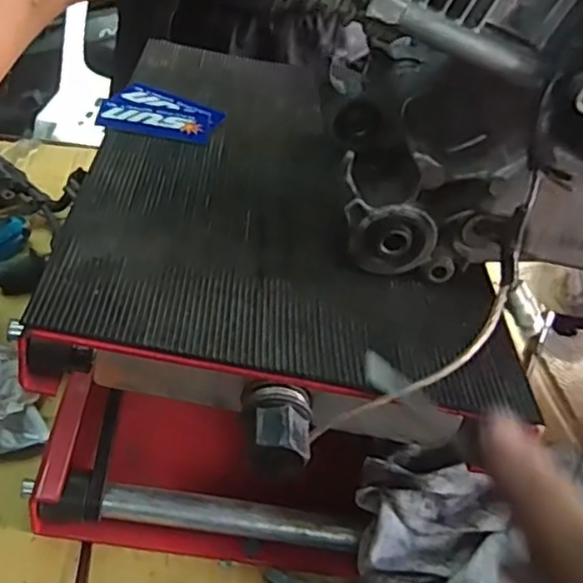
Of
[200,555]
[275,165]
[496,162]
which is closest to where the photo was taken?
[496,162]

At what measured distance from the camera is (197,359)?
0.900 ft

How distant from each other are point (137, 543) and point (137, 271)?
0.557 feet

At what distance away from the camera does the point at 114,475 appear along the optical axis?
15.50 inches

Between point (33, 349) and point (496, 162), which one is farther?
point (496, 162)

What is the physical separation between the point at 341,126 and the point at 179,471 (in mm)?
246

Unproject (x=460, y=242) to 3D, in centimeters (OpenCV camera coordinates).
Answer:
(8.2, -2.5, 34.7)

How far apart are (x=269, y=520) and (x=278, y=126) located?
0.851ft

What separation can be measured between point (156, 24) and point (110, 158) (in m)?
0.296

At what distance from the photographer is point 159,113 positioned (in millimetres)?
431

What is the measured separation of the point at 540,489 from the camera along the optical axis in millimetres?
192

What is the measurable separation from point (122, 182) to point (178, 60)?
196 millimetres

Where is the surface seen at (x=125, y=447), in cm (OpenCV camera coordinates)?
(-10.5, 9.7, 40.1)

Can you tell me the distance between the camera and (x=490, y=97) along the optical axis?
1.136ft

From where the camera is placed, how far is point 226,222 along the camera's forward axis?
35.4 centimetres

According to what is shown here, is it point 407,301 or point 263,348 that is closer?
point 263,348

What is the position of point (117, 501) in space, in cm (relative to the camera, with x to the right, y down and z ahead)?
(-9.9, 11.8, 35.9)

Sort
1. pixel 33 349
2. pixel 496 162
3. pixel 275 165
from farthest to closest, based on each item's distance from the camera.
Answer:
pixel 275 165
pixel 496 162
pixel 33 349

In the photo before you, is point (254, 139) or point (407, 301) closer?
point (407, 301)

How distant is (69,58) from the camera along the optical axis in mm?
1457

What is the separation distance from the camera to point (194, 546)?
37.8 cm

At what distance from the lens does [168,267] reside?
31.3cm

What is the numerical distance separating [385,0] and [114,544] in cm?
31.2
